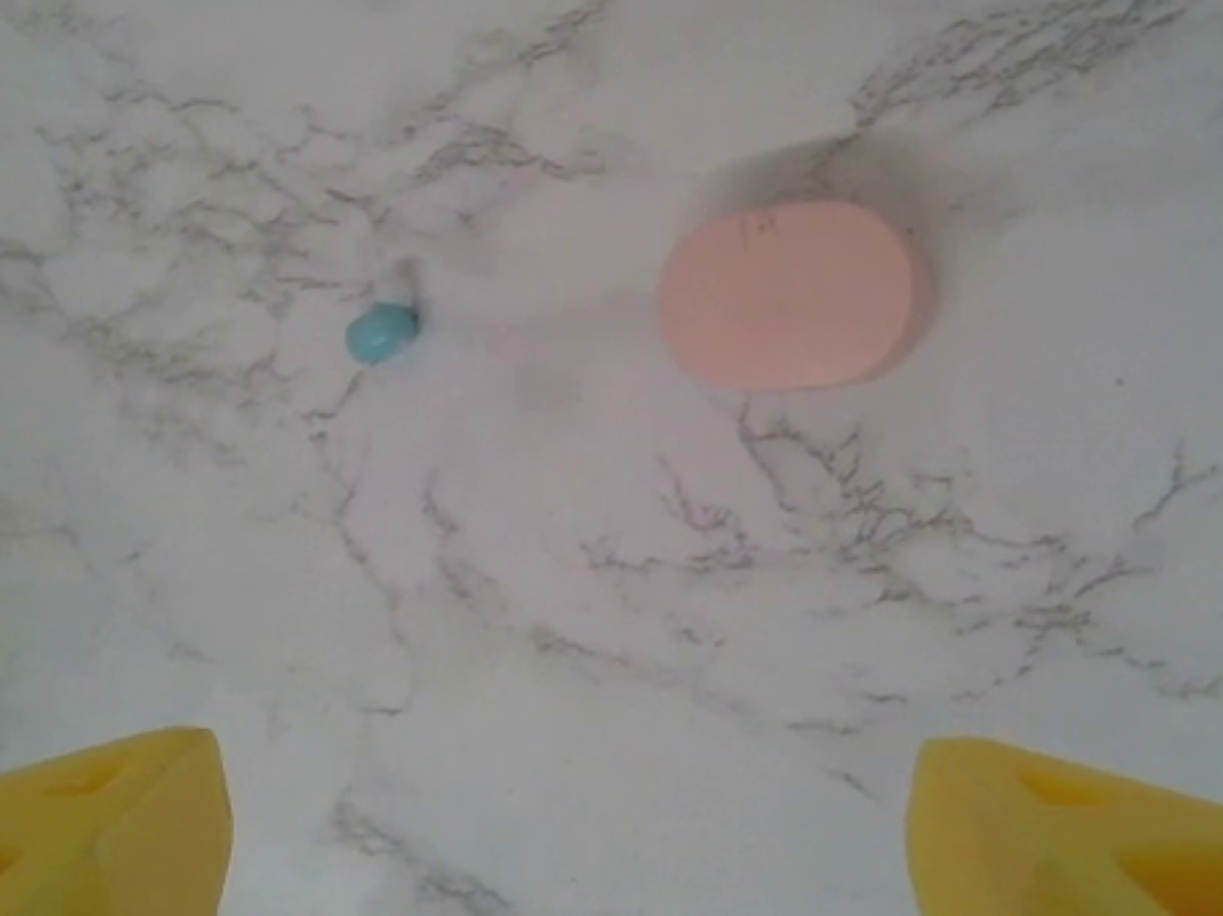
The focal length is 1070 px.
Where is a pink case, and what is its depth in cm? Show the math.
Pixel: (789, 297)
Edges: (786, 205), (803, 389)
Apparent span = √((803 − 786)² + (389 − 205)²) = 185 px
Real span ≈ 4.0 cm
Distance = focal length × real span / apparent span = 1070 × 4.0 / 185 = 23.1 cm
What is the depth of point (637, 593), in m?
0.274
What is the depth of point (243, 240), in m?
0.361
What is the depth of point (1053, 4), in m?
0.225
